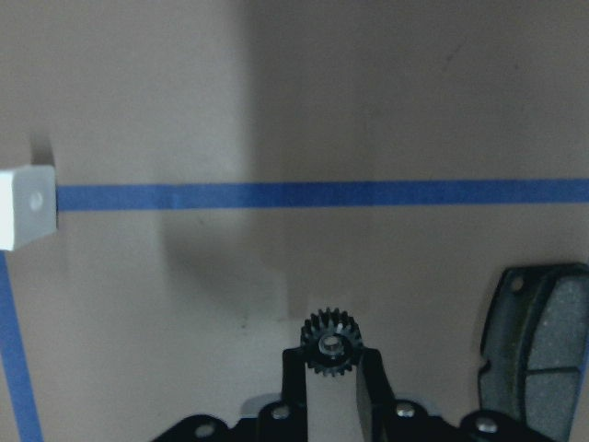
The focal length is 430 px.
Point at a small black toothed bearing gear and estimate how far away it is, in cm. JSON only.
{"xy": [332, 345], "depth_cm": 15.3}
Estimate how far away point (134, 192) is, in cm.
15.2
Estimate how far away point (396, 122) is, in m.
0.149
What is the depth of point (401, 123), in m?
0.149
